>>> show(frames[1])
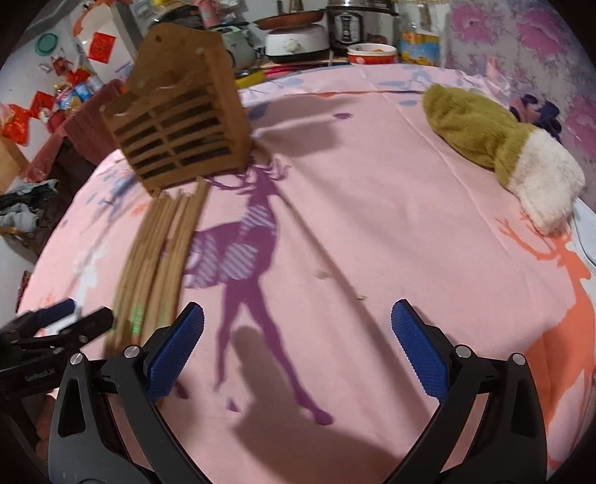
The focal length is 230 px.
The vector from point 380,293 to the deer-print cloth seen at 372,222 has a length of 0.051 m.
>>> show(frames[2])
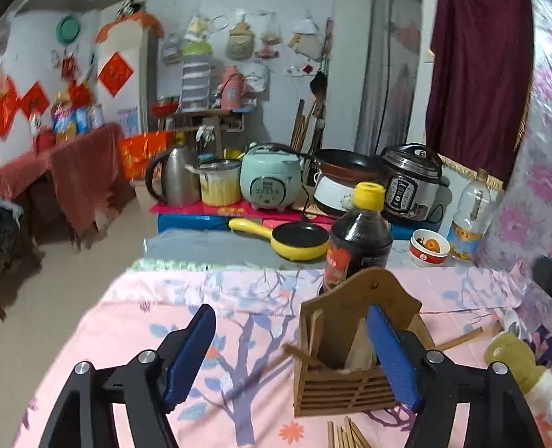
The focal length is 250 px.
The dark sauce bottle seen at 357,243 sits 0.252 m from the camera.
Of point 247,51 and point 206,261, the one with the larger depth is point 247,51.
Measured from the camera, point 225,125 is 1.907 m away.
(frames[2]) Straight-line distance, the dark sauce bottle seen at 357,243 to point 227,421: 0.273 m.
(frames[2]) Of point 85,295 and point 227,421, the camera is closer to point 227,421.
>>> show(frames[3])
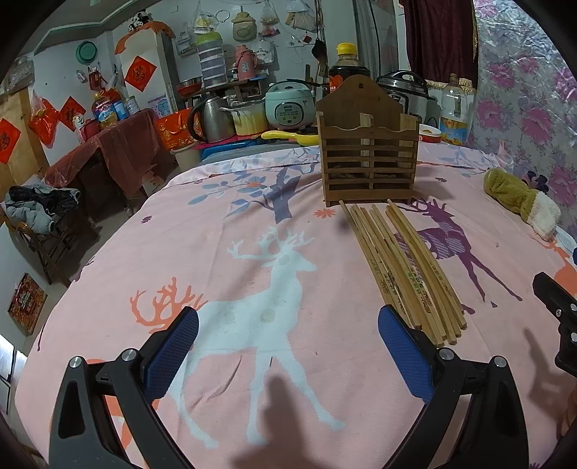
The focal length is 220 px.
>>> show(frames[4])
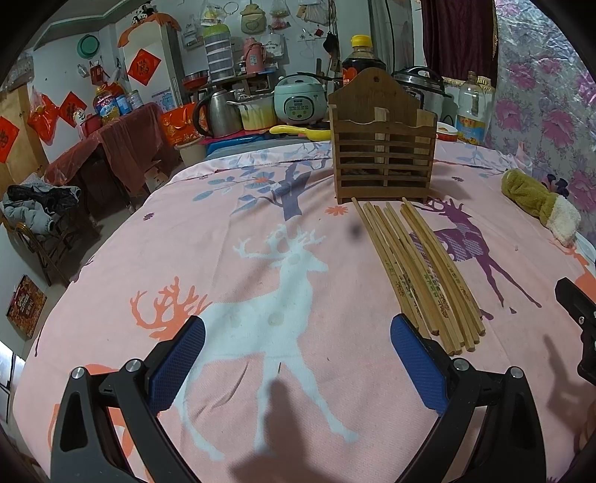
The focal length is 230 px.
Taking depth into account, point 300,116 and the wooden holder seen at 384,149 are 0.665 m apart.
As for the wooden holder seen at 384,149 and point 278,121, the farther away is point 278,121.
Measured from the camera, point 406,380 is 0.128 m away.
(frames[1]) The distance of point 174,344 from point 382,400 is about 0.099 m.
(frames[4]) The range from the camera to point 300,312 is 0.183 m.
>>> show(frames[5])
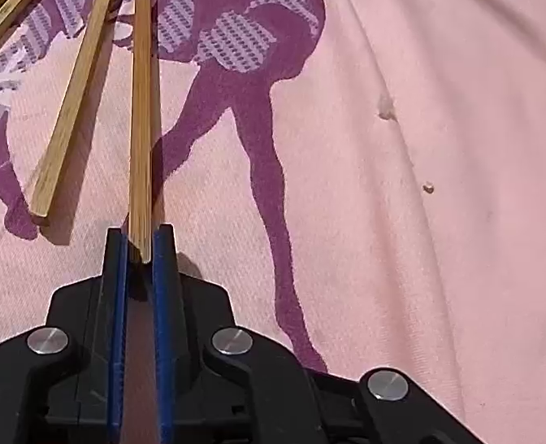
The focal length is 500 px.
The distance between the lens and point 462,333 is 0.137 m.
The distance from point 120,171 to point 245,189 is 0.036 m.
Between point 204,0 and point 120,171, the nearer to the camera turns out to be point 120,171.
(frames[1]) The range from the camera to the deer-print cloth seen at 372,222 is 0.151 m.
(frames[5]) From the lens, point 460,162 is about 0.166 m away.
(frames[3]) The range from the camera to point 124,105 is 1.171 m.
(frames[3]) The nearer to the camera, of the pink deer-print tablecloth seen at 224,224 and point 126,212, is the pink deer-print tablecloth seen at 224,224.
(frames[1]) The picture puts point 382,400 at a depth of 0.086 m.
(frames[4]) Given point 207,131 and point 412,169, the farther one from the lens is point 207,131.
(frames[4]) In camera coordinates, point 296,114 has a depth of 0.780 m.
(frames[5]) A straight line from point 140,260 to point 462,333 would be 0.093 m long.
